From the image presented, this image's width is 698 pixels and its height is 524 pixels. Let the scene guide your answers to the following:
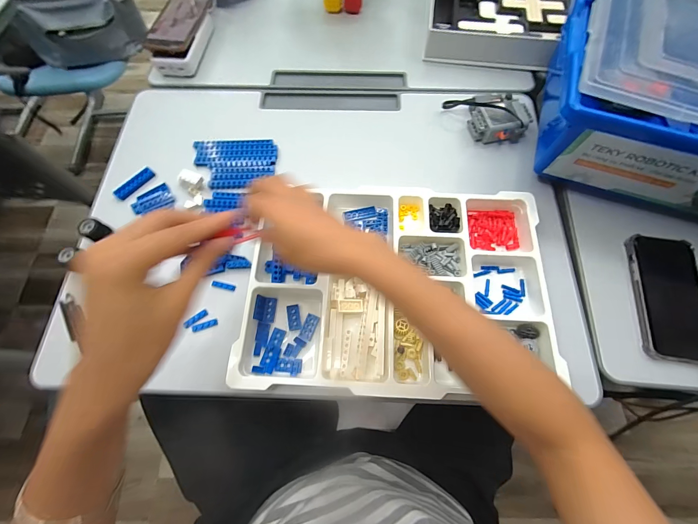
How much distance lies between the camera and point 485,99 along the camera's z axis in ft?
1.62

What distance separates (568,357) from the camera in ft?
1.29

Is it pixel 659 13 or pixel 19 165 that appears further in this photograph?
pixel 19 165

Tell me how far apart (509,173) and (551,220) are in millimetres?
94

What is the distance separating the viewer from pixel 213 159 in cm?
46.6

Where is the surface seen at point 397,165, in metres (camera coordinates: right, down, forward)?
(0.081, -0.164, 0.509)

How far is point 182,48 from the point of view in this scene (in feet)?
1.65

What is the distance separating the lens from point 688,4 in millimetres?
357

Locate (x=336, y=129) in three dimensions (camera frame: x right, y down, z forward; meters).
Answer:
(-0.022, -0.228, 0.517)

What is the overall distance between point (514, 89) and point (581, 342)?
1.391ft

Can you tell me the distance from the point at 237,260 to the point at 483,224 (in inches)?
13.59

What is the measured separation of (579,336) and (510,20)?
0.53 metres

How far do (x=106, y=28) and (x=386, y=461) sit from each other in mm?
1307

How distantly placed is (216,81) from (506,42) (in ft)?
1.66

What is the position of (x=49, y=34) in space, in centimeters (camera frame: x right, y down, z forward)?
(-80.9, -61.2, 81.4)

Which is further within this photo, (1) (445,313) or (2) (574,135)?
(2) (574,135)

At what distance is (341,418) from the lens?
54.6 cm

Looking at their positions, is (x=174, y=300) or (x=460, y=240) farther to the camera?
(x=460, y=240)

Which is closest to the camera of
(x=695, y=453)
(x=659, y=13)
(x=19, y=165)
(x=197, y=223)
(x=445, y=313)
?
(x=197, y=223)

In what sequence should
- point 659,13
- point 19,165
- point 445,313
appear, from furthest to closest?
point 19,165 > point 659,13 > point 445,313

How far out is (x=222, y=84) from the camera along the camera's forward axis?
0.55 metres

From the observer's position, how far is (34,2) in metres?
0.75

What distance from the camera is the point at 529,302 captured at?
0.39 m
